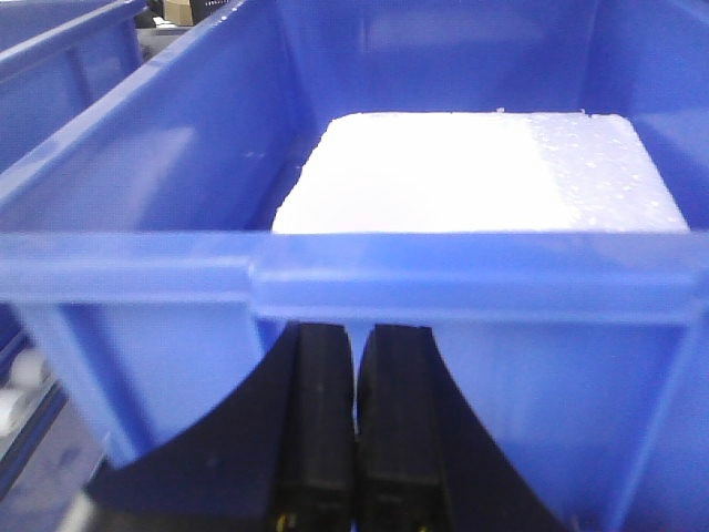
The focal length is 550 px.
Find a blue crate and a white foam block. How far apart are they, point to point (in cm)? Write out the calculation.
Blue crate: at (465, 278), depth ≈ 14.8 cm
White foam block: at (478, 173), depth ≈ 38.4 cm
Gap across the image ≈ 8.5 cm
Depth gap = 38.4 - 14.8 = 23.6 cm
Straight-line distance = sqrt(gap across the image^2 + depth gap^2) = sqrt(8.5^2 + 23.6^2) = 25.1 cm
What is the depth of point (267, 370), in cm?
9.5
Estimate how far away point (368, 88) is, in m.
0.59
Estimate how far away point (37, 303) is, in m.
0.18
